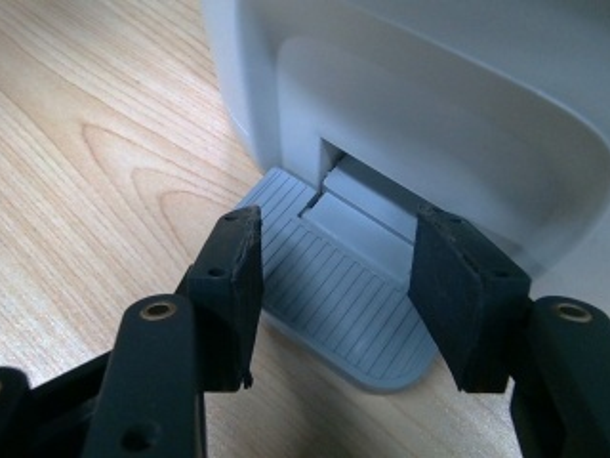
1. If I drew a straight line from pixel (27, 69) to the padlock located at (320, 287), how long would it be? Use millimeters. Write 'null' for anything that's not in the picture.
null
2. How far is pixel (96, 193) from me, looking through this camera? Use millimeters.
134 mm
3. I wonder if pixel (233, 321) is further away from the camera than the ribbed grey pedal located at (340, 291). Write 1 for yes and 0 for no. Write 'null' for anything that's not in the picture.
0
